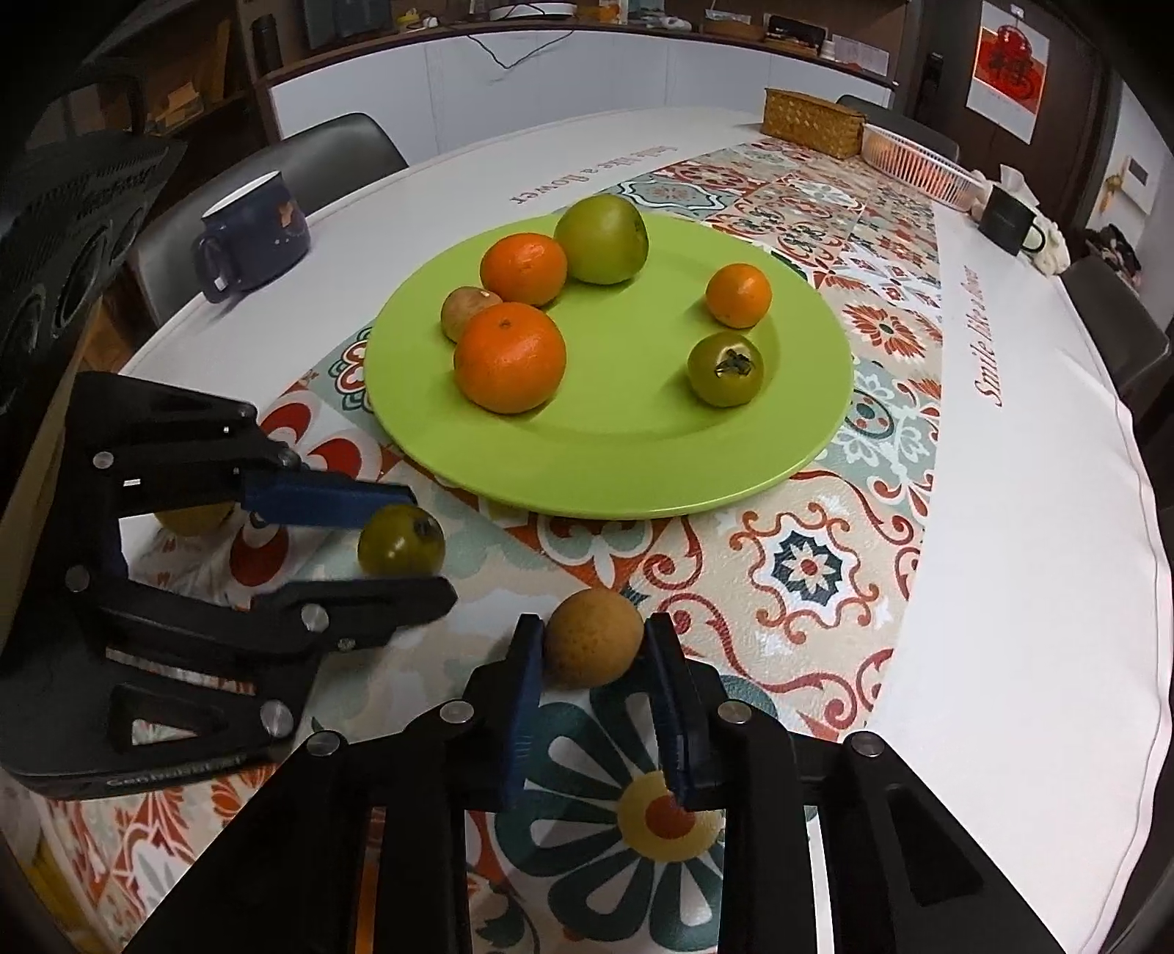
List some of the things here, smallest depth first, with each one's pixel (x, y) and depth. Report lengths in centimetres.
- green plate: [624, 434]; 16.2 cm
- green apple: [603, 238]; 18.5 cm

